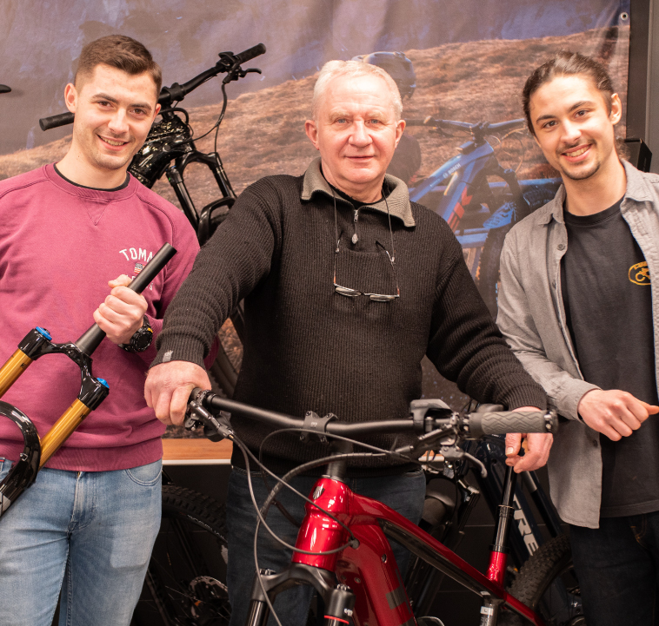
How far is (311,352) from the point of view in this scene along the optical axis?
146cm

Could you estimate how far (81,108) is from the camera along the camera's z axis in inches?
60.4

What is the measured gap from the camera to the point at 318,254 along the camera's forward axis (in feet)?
4.99

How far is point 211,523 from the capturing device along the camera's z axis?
212 centimetres

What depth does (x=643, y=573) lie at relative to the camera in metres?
1.58

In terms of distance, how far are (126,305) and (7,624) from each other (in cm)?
78

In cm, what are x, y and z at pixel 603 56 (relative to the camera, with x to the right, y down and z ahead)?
(126, -118, 264)

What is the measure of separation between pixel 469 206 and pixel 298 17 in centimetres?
117

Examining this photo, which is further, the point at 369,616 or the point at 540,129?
the point at 540,129

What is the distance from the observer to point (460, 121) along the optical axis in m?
2.70

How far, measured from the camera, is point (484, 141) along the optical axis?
8.86 ft

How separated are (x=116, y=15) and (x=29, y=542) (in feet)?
7.58

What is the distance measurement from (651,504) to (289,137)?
6.69 feet

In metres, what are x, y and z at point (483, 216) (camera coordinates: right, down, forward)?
(0.72, -0.45, 2.69)

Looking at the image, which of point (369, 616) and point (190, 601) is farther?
point (190, 601)

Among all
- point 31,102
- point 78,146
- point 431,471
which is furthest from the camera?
point 31,102

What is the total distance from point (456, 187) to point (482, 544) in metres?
1.61

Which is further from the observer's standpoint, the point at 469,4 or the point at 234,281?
the point at 469,4

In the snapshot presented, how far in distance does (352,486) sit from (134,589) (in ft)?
2.04

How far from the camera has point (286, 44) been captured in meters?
2.64

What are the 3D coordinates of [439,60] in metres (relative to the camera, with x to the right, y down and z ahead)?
(0.51, -1.18, 2.68)

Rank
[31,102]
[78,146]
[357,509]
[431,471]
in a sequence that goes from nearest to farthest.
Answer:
[357,509]
[78,146]
[431,471]
[31,102]

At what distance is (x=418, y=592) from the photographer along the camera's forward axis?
2129 millimetres
